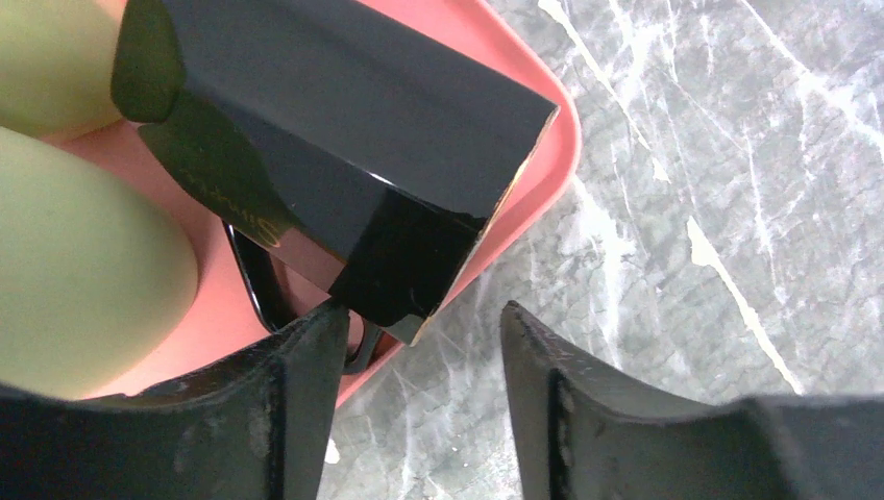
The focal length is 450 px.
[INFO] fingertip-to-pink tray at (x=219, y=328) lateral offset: left: 8.2cm
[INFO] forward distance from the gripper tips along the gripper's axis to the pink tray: 0.7cm
